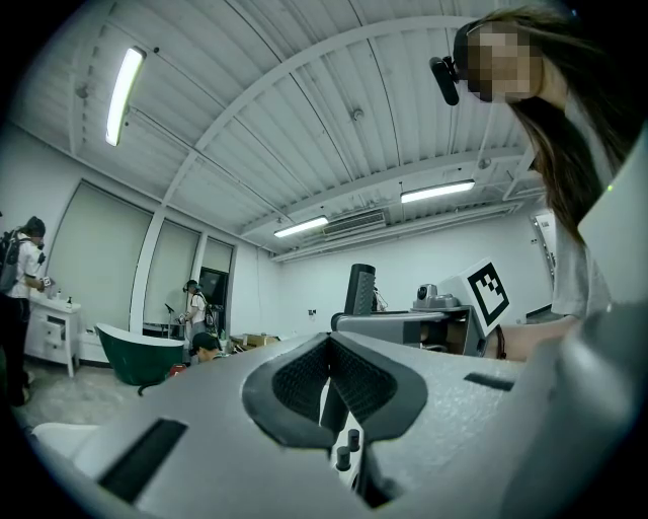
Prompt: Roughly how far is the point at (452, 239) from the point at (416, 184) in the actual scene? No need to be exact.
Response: ~162cm

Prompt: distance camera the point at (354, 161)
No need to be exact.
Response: ~187cm

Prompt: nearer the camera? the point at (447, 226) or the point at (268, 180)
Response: The point at (268, 180)

